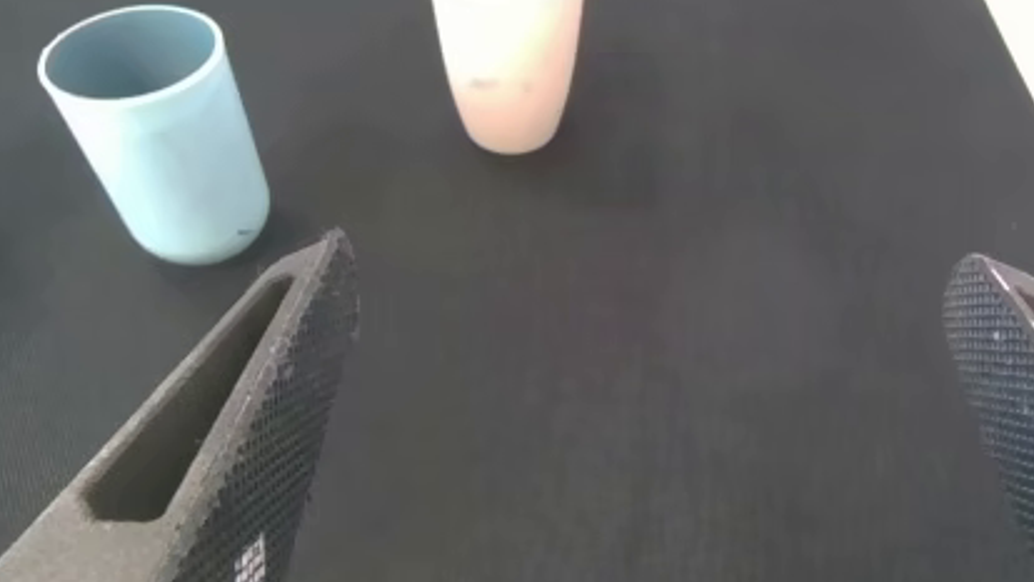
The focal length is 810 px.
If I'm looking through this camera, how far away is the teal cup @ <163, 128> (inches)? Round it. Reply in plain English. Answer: The depth of the teal cup @ <163, 128> is 13 in.
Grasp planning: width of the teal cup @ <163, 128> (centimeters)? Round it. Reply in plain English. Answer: The width of the teal cup @ <163, 128> is 7 cm.
